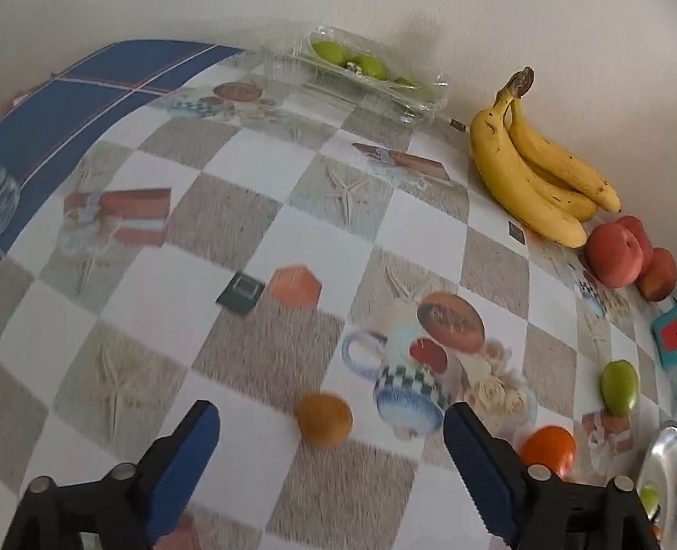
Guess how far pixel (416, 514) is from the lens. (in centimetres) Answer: 13.9
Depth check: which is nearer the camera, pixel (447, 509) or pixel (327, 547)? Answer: pixel (327, 547)
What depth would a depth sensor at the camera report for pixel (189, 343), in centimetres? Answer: 16.0
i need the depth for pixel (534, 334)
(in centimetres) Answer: 22.3
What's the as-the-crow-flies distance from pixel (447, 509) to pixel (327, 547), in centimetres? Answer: 7.2
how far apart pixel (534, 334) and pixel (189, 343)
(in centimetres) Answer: 24.3
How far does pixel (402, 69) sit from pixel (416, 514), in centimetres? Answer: 42.2
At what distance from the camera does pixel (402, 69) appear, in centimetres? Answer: 33.2
